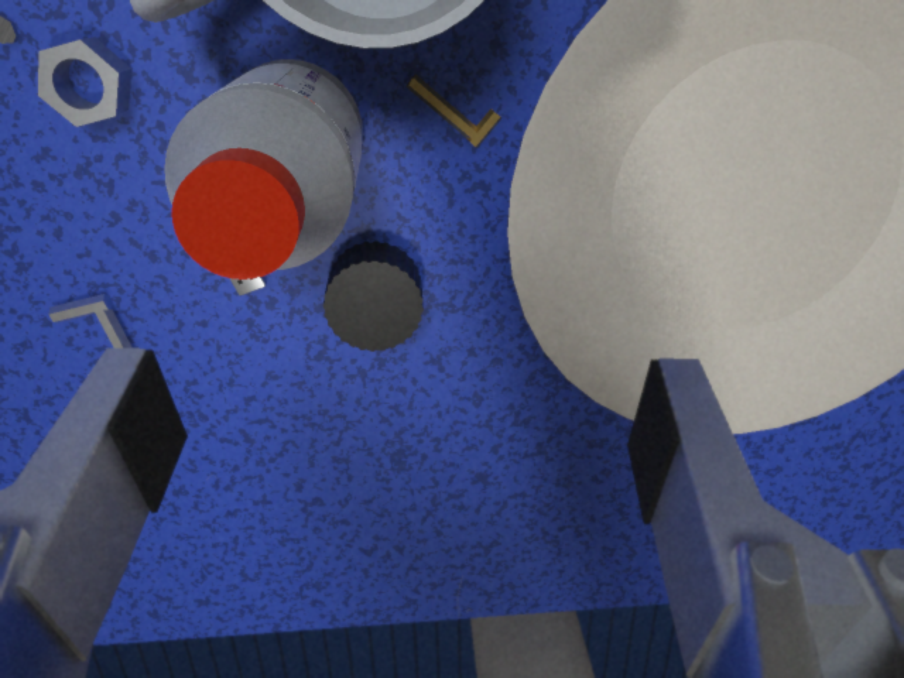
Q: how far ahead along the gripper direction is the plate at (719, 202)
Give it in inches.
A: Roughly 6.8 in.
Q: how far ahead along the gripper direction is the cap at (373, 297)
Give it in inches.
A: Roughly 5.2 in.
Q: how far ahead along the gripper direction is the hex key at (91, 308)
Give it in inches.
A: Roughly 5.3 in.
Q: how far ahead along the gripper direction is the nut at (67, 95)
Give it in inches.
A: Roughly 6.2 in.
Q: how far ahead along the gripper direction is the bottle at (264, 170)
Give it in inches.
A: Roughly 2.6 in.
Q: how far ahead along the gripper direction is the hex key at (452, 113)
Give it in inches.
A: Roughly 6.7 in.
